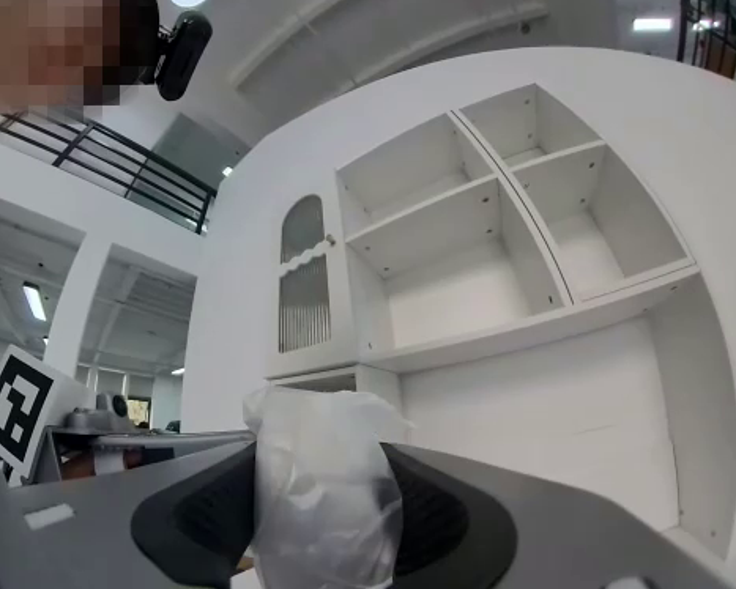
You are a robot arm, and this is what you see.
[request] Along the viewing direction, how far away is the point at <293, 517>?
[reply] 70 mm
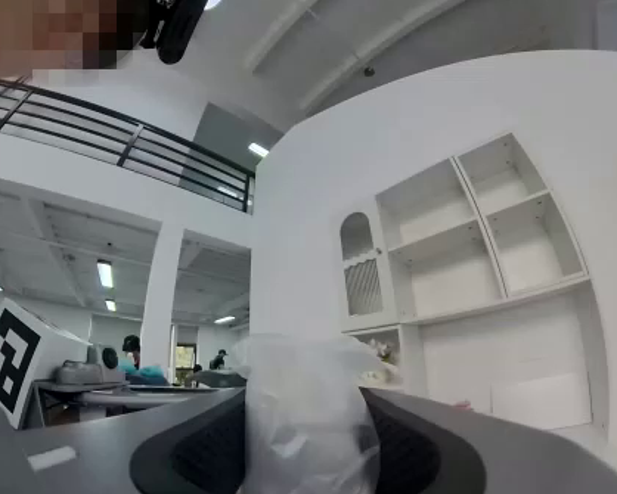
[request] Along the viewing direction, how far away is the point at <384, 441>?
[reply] 75 mm
